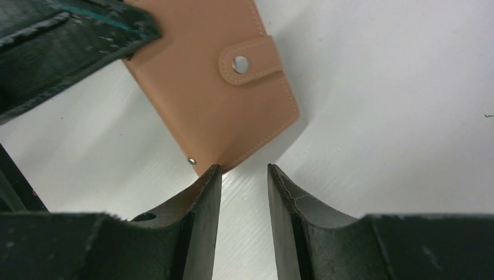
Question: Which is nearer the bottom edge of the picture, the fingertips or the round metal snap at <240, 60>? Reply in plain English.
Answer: The fingertips are nearer the bottom of the picture than the round metal snap at <240, 60>.

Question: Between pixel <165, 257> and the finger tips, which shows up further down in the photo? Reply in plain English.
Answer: Pixel <165, 257> is further down in the photo.

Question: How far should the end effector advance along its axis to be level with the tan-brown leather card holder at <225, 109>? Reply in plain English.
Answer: Approximately 1.0 inches.

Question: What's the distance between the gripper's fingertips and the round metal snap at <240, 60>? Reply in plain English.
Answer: My estimate: 2.4 inches.

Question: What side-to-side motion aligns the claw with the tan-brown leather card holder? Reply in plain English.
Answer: 0.4 inches to the left to line up with the tan-brown leather card holder.

